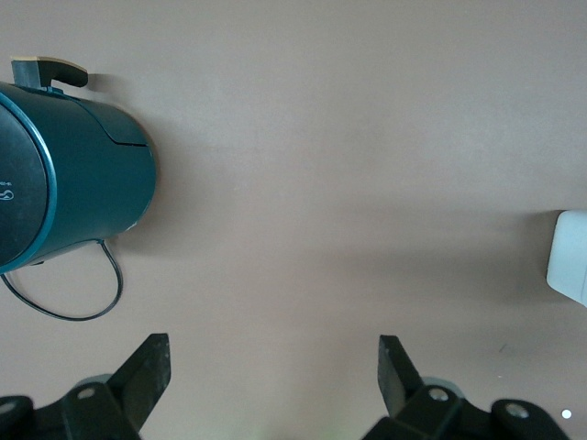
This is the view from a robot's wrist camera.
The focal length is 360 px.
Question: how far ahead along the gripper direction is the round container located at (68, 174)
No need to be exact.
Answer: 9 inches

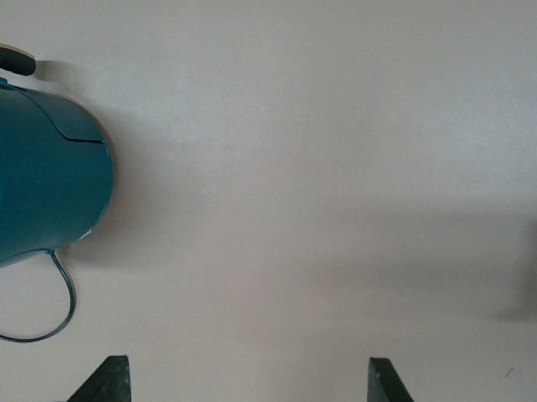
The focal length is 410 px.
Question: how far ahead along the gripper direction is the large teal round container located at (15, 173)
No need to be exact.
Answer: 9 inches

